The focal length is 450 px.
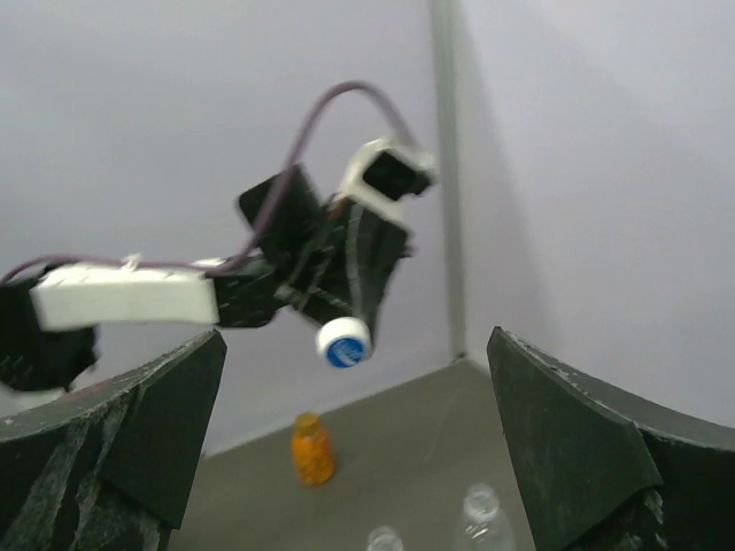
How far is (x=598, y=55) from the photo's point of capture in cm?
64.9

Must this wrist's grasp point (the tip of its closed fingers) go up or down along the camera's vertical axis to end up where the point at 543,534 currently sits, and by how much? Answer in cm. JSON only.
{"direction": "down", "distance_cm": 4.1}

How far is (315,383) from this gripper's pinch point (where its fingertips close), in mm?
912

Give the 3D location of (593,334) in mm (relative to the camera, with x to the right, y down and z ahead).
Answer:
(389, 95, 772)

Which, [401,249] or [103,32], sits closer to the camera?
[401,249]

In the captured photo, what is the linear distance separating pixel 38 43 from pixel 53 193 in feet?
0.727

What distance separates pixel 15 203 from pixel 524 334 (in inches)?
36.99

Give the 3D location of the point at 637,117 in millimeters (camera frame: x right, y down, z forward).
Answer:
(377, -225, 620)

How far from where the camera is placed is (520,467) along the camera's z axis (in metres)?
0.121

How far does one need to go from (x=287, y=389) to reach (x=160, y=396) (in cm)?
93.3

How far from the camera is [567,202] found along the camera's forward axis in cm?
75.9

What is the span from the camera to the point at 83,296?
1.429 ft

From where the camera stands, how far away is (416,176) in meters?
0.363

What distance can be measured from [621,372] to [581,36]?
53.2 centimetres

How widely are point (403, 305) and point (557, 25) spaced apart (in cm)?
63.5

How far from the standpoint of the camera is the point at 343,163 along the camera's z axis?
3.027 ft

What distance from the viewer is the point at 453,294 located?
1104mm

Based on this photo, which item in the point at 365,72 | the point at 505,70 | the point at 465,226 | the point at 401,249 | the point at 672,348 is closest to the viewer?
the point at 401,249

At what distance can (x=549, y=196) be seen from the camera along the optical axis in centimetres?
79.1

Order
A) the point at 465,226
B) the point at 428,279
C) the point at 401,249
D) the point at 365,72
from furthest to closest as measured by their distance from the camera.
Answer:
the point at 428,279, the point at 465,226, the point at 365,72, the point at 401,249

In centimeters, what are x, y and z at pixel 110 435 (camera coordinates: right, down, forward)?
(-4.7, 2.9, 8.2)

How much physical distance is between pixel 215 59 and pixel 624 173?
68.9cm

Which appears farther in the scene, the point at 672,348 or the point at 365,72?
the point at 365,72

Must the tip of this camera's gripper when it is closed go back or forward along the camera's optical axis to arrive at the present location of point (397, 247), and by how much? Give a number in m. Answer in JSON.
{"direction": "forward", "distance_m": 0.220}

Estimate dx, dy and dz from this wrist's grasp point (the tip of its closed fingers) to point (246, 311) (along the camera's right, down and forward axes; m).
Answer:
(-0.110, 0.010, 0.273)

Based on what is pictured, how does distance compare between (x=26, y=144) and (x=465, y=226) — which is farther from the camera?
(x=465, y=226)

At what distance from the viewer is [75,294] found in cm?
43.5
